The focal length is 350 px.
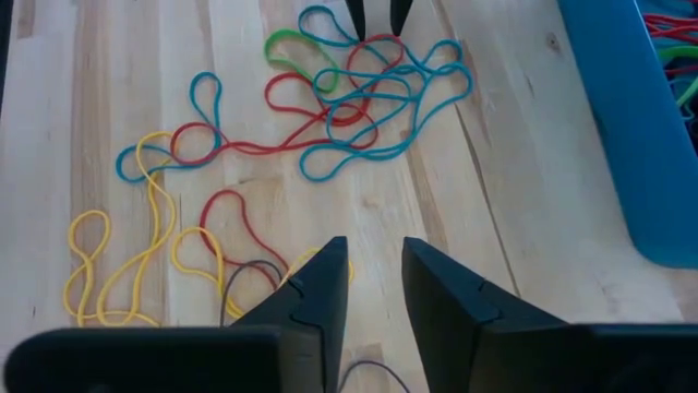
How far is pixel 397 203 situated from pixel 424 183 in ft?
0.076

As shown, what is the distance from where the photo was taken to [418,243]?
0.334 feet

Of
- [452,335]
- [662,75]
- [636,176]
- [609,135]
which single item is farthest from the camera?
[609,135]

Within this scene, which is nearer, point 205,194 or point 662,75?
point 662,75

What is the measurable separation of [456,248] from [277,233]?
0.389 ft

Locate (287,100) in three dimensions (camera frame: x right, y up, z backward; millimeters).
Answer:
(-46, 71, -271)

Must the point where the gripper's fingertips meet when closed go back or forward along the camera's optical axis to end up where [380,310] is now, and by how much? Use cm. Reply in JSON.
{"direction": "forward", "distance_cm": 11.3}

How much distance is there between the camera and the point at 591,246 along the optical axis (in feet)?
0.722

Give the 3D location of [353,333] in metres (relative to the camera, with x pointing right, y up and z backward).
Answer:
(0.004, -0.086, -0.220)

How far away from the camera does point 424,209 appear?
23.7 centimetres

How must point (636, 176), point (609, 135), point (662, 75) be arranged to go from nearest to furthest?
point (662, 75)
point (636, 176)
point (609, 135)

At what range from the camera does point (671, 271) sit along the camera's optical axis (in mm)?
211

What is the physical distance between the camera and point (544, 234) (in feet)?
0.738

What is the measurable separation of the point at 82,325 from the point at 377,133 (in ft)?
0.790

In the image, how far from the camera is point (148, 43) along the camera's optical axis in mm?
301

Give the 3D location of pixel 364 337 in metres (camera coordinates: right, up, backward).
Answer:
(0.011, -0.088, -0.218)

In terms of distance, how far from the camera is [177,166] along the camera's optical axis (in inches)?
10.33

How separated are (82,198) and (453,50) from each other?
301 mm

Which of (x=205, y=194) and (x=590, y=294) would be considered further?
(x=205, y=194)

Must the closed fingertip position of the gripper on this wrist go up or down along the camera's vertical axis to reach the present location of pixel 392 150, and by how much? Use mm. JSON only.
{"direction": "up", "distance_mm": 50}

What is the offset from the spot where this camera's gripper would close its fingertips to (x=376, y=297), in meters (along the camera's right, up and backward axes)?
(0.008, -0.046, -0.115)

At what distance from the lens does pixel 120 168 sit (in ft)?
0.879

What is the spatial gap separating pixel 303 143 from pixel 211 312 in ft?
0.429

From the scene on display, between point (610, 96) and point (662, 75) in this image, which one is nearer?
point (662, 75)

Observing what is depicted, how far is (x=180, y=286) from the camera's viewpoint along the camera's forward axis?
23.9cm

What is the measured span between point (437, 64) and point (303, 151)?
0.393ft

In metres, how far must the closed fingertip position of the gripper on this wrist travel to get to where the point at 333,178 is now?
0.145
